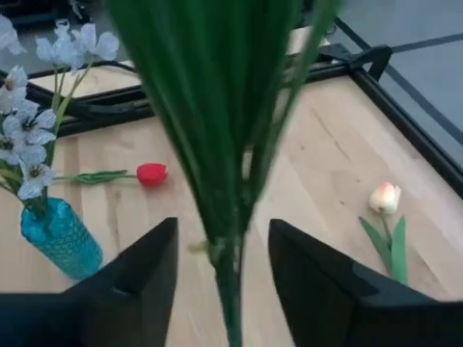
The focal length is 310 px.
As the wrist camera sees it, which direction, left or right, brings the gripper toward contact with the broad green leaf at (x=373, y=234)?
Answer:
right
I want a half-size crop that includes the broad green leaf. Which half do I discard, right or left?
Answer:
left
